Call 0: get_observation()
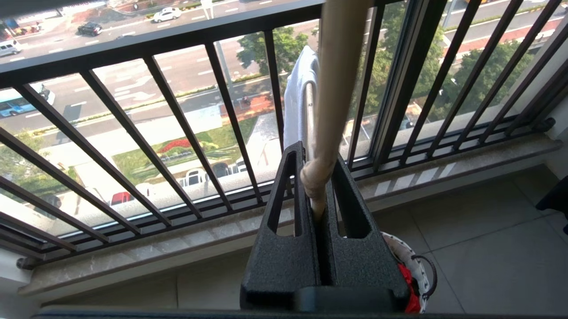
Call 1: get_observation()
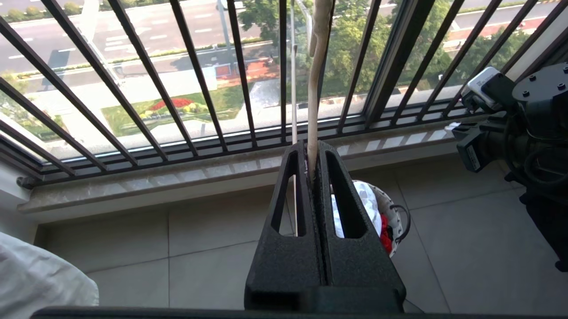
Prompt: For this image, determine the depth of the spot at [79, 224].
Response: 120.7 centimetres.

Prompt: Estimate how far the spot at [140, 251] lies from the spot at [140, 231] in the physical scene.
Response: 8.4 centimetres.

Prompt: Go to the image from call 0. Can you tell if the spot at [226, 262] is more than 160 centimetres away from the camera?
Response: No.

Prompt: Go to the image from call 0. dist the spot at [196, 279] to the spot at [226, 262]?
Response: 13.3 centimetres.

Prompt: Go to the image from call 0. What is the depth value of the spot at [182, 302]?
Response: 113.1 centimetres.

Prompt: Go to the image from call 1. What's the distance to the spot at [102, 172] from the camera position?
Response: 100.8 centimetres.

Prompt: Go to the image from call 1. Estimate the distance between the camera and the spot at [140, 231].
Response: 120.9 centimetres.

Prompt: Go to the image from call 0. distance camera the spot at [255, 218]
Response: 103.9 centimetres.

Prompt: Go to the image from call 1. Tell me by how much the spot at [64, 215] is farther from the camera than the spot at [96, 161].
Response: 14.5 centimetres.

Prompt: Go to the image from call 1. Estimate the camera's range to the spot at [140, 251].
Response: 118.0 centimetres.

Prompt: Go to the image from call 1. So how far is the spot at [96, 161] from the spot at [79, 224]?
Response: 42.8 centimetres.

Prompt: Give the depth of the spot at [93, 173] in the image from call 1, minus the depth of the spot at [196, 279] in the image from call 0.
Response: -16.0 centimetres.

